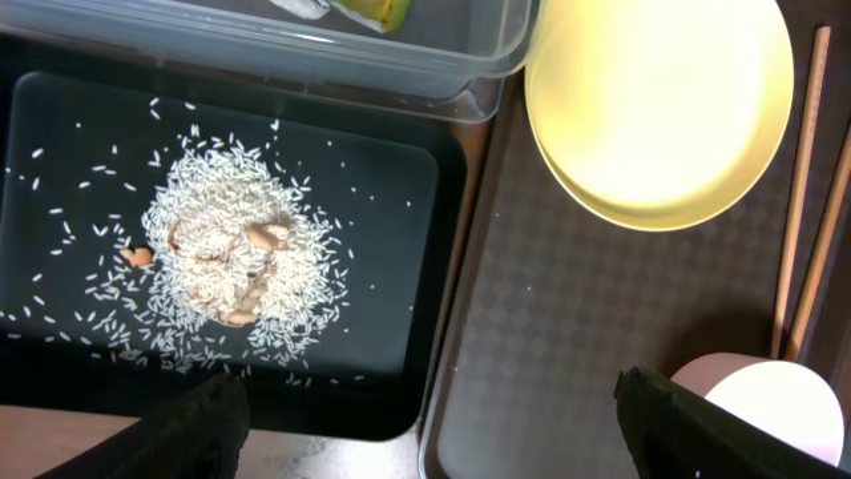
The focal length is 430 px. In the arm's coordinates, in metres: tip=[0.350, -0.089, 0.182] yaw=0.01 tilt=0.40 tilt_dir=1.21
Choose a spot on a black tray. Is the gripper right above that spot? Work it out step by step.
Black tray: at (67, 87)
Spot straight below the gripper: (382, 268)
Gap right in the image ≈ -0.180 m
Gap up in the image ≈ 0.107 m
Image right, in the arm's axes = (cos(yaw), sin(yaw)) = (cos(0.01), sin(0.01)) = (1.000, 0.010)
Image up, in the arm's axes = (-sin(yaw), cos(yaw)) = (-0.010, 1.000)
Move = gap right × image right + gap up × image up = -0.180 × (1.000, 0.010) + 0.107 × (-0.010, 1.000) = (-0.181, 0.105) m
New position = tip + move = (0.350, -0.089) + (-0.181, 0.105) = (0.169, 0.016) m
Distance to move = √((-0.181)² + 0.105²) = 0.209 m
Lined up (within 0.02 m)? 0.209 ≥ 0.02, so no
